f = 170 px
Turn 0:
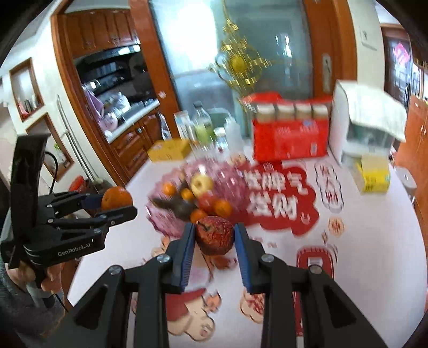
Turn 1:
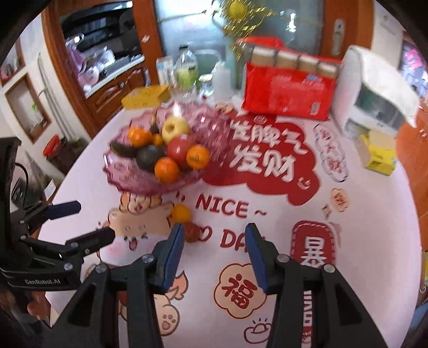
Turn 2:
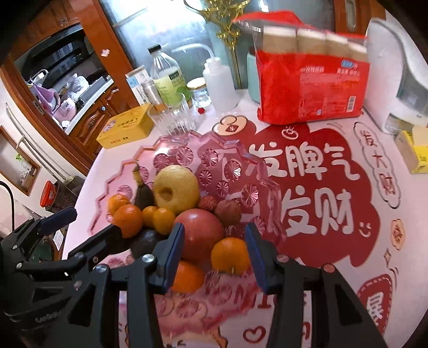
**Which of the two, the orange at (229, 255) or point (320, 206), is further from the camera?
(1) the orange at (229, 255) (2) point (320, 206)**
(2)

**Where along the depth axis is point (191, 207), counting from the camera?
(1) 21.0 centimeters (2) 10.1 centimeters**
(1)

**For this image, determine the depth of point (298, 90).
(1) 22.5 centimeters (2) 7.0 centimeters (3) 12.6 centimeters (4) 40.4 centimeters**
(1)

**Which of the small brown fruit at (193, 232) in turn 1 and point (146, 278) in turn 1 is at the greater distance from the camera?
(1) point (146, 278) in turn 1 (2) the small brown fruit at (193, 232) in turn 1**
(2)

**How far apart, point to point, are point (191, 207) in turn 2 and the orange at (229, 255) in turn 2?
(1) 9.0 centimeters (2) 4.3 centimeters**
(1)

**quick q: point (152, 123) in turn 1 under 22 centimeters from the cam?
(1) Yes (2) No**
(2)

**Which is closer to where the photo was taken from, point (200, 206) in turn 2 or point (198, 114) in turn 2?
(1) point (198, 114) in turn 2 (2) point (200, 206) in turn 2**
(2)

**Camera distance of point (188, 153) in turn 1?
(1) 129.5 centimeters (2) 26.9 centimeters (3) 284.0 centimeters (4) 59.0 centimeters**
(2)

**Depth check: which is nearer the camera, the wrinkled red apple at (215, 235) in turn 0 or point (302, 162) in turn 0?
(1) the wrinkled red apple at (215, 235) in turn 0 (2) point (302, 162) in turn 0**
(1)

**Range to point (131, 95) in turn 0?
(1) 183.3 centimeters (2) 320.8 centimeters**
(1)

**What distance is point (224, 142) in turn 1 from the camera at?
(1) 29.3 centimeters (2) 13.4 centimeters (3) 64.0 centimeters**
(1)

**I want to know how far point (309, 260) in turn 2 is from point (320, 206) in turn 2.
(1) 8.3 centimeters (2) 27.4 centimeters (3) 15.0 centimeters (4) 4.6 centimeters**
(1)

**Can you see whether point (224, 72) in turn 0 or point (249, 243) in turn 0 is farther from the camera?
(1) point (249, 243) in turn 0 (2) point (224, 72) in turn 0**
(2)

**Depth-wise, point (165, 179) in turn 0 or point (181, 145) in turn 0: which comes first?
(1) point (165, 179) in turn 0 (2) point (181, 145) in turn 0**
(1)

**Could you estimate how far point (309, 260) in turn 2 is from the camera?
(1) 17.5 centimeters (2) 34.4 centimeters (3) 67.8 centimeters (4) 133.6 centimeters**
(1)

